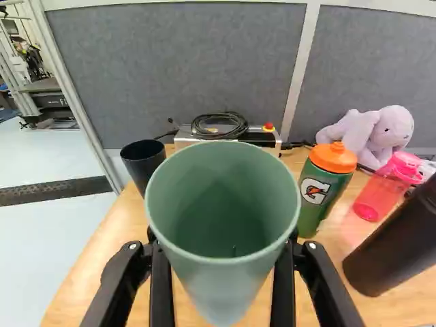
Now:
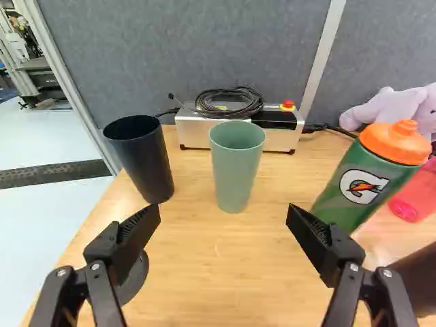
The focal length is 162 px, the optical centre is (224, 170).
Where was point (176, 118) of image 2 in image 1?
[175, 139]
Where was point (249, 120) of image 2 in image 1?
[236, 140]
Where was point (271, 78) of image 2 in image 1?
[255, 104]
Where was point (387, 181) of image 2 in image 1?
[328, 185]
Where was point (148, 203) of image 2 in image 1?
[151, 212]
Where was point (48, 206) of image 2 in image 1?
[47, 223]
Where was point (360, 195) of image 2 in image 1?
[314, 197]
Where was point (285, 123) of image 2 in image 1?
[266, 142]
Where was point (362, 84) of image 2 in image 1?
[332, 107]
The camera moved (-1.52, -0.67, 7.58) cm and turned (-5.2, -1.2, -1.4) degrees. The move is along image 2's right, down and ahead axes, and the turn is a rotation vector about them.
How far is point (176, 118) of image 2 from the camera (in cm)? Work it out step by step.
Match in image 1: (175, 139)
Lens distortion: small
With the camera's turn undone = (175, 139) rotated by (5.2, 1.2, 1.4) degrees = (179, 123)
Shift in y = 123 - 118 = 5 px, too small to triangulate
Estimated depth ≈ 43.6 cm
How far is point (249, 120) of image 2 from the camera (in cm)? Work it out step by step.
Match in image 1: (236, 140)
Lens distortion: small
With the camera's turn undone = (236, 140) rotated by (5.2, 1.2, 1.4) degrees = (241, 125)
Shift in x = 241 - 249 = -8 px, too small to triangulate
Estimated depth ≈ 43.6 cm
